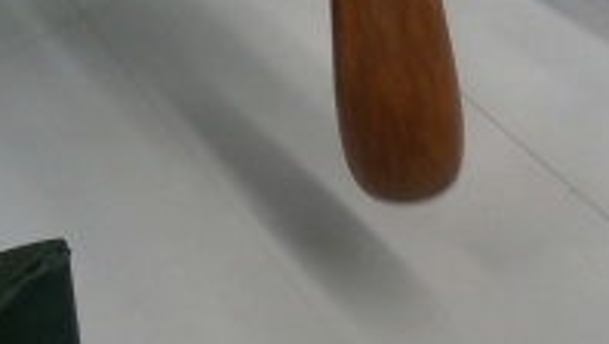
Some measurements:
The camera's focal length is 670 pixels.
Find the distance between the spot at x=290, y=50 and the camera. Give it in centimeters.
Close to 27.3 centimeters.

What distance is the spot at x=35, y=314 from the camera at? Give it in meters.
Roughly 0.079 meters from the viewpoint.

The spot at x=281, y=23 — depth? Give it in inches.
About 11.2 inches from the camera.

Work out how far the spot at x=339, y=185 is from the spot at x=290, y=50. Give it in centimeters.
Approximately 7.1 centimeters.

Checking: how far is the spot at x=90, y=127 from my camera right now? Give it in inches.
Roughly 10.3 inches.

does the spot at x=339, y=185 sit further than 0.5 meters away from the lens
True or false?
False

